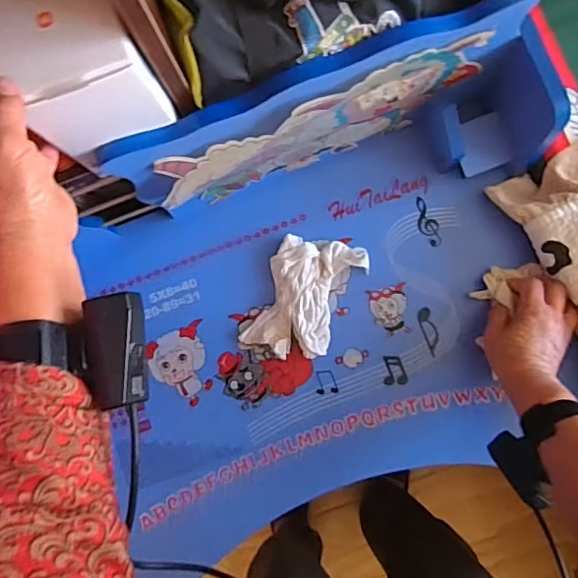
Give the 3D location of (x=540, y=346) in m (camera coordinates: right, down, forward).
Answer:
(0.254, 0.058, 0.568)

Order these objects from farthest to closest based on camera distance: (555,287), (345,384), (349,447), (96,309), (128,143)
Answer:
(349,447)
(345,384)
(555,287)
(128,143)
(96,309)

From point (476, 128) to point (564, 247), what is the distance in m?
0.175

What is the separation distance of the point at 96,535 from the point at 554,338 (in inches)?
18.72

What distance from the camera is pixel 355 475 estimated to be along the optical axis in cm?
74.5

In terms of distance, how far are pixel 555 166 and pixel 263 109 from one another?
34.9 cm

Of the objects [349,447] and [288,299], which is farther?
[349,447]

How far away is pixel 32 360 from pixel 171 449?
37.7 centimetres

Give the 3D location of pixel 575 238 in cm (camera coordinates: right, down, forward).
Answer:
(30.2, -5.4, 58.8)

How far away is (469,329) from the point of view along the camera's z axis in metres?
0.659

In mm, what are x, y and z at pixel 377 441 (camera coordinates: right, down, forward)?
(117, 201, 739)

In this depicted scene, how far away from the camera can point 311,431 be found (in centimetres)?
65.8

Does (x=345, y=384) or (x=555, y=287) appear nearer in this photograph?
(x=555, y=287)

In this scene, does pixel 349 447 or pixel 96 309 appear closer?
pixel 96 309

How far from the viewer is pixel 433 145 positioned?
662 millimetres

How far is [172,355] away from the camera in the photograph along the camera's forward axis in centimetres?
67.6

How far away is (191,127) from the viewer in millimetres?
486

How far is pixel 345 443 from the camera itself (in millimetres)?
750

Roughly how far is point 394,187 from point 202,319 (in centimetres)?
28.6

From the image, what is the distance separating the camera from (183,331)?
67.8cm

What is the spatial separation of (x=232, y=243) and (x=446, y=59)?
1.047 feet

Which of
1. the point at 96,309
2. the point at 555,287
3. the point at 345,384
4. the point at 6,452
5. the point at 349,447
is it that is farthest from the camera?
the point at 349,447

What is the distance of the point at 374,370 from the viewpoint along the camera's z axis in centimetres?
66.3
